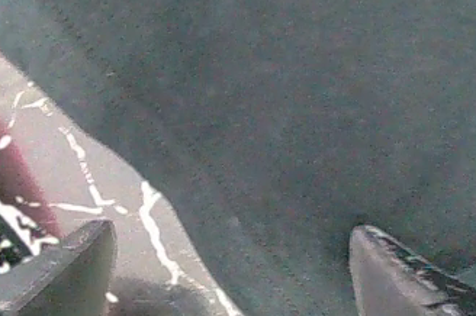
Work out how far left or right the black cloth located at 408,22 is from the claw. Answer in centimeters. Positive means right.
Answer:
3.9
Would a 5 cm advance of the TCP along its approach vector fall short of the black cloth located at 408,22? Write 1 for yes and 0 for no.
Answer:
0
